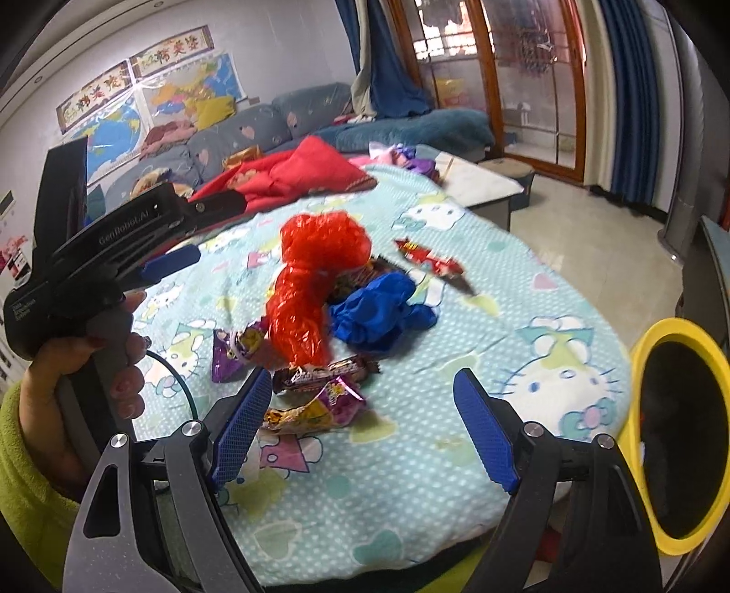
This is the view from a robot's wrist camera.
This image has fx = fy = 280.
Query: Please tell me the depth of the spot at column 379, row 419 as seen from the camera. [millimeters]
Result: 172 millimeters
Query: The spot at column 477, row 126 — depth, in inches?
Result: 66.2 inches
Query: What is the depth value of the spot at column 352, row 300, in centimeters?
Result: 19.1 centimeters
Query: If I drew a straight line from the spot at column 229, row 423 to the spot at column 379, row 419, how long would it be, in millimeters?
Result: 116 millimeters
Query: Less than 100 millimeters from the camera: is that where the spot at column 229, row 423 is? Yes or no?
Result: yes
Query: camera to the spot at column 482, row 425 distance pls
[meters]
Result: 0.083 meters
